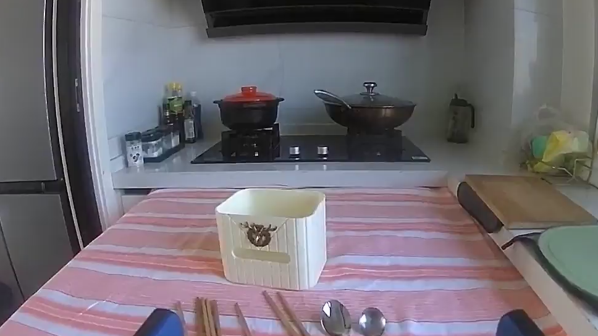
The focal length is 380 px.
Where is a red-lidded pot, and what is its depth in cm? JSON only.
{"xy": [253, 109], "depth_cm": 123.8}
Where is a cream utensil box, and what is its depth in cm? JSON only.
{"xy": [270, 232], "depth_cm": 56.0}
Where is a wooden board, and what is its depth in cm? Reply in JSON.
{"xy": [524, 201], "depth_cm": 75.1}
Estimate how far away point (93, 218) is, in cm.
102.1
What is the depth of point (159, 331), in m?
0.10
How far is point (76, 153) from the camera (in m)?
0.95
